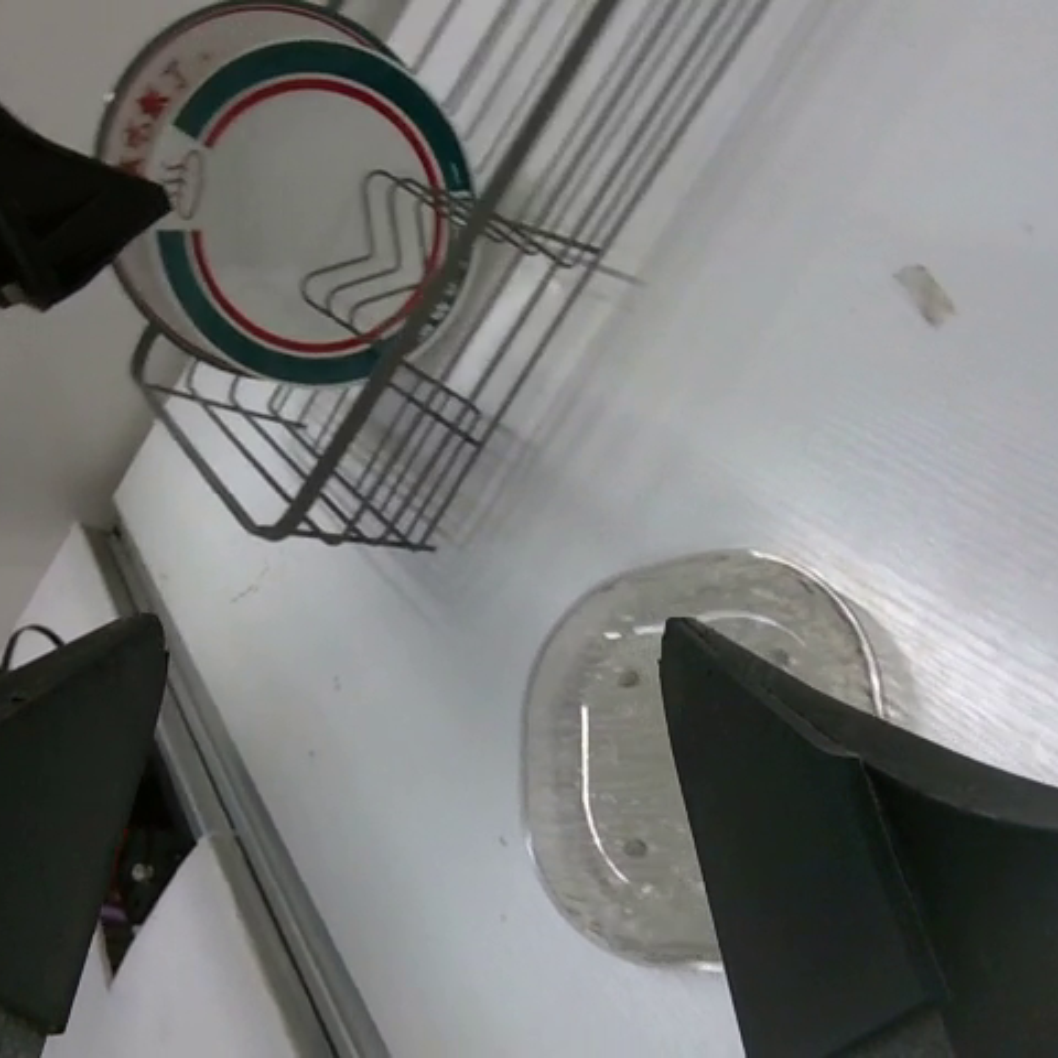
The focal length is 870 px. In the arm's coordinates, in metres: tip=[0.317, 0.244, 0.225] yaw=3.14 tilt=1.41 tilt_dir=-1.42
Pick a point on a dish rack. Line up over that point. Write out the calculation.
Dish rack: at (611, 67)
Where the gripper would land: (846, 795)
Gap right in the picture ≈ -0.042 m
Gap up in the picture ≈ 0.399 m
Picture right, in the arm's axes = (cos(yaw), sin(yaw)) = (cos(3.14), sin(3.14)) = (-1.000, 0.002)
Picture up, in the arm's axes = (-sin(yaw), cos(yaw)) = (-0.002, -1.000)
Move = gap right × picture right + gap up × picture up = -0.042 × (-1.000, 0.002) + 0.399 × (-0.002, -1.000) = (0.041, -0.399) m
New position = tip + move = (0.317, 0.244) + (0.041, -0.399) = (0.358, -0.155) m
Distance to move = √(0.041² + (-0.399)²) = 0.401 m
Lined up to begin with (within 0.02 m)? 0.401 ≥ 0.02, so no
